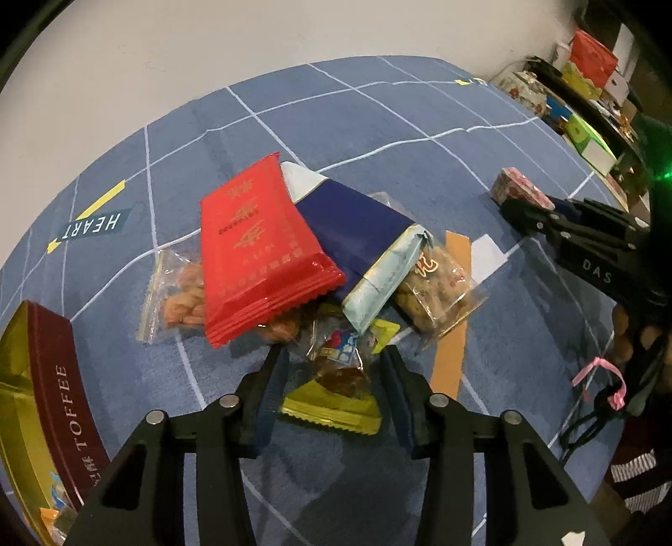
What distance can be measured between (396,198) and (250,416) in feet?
0.517

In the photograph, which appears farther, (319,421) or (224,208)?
(224,208)

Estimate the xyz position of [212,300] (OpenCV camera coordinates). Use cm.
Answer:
(-5.0, 0.6, 9.9)

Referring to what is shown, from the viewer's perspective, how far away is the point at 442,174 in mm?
183

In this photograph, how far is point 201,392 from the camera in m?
0.114

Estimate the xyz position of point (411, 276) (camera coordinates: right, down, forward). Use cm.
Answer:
(3.8, -0.4, 12.4)

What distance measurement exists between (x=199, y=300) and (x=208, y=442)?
77 millimetres

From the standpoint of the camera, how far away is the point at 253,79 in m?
0.265

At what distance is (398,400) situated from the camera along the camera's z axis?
0.267ft

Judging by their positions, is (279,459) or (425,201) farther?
(425,201)

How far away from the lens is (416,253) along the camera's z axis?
4.23 inches

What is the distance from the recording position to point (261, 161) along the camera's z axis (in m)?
0.146

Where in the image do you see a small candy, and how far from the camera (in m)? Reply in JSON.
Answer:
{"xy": [341, 369], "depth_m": 0.101}

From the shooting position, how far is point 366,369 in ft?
0.342

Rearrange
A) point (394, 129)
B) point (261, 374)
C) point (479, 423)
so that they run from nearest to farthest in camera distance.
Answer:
point (479, 423) → point (261, 374) → point (394, 129)

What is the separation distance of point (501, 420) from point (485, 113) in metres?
0.363

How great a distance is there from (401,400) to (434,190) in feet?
0.506

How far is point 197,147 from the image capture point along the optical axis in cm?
19.9
